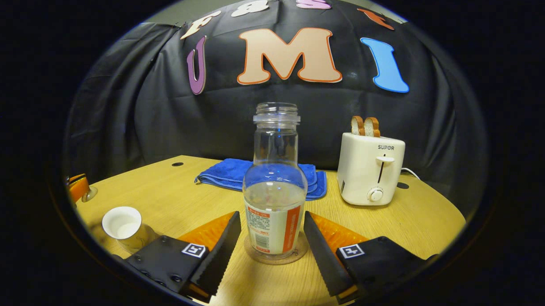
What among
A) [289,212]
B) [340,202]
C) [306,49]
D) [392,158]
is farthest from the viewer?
[306,49]

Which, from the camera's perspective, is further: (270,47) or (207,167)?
(207,167)

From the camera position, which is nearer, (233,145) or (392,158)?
(392,158)

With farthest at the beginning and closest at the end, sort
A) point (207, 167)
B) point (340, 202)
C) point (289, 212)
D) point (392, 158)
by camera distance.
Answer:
point (207, 167) > point (340, 202) > point (392, 158) > point (289, 212)

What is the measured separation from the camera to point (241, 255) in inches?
5.11

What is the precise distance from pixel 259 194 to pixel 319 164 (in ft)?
1.219

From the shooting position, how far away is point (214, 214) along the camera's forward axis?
8.57 inches

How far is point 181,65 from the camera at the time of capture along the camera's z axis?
429 mm

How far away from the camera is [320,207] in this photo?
0.242 m

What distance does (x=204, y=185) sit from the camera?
1.092 ft

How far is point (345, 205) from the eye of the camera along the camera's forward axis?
238 mm

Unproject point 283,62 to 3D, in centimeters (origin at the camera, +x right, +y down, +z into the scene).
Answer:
(3.1, -31.9, 35.8)

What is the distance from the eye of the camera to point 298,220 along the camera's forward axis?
10.8 cm

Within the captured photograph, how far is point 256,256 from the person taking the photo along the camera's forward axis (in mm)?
126

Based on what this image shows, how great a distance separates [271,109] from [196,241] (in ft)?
0.416

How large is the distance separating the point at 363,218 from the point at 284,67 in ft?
1.578

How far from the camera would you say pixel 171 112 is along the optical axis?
1.645 feet

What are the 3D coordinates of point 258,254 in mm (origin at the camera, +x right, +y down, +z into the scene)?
(-17, 134, 124)

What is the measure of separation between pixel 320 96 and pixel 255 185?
373 mm

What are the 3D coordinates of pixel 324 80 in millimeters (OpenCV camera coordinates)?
(152, -241, 347)

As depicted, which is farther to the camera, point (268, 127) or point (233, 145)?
point (233, 145)

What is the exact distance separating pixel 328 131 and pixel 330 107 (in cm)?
8.3

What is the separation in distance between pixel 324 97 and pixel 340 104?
5.2cm
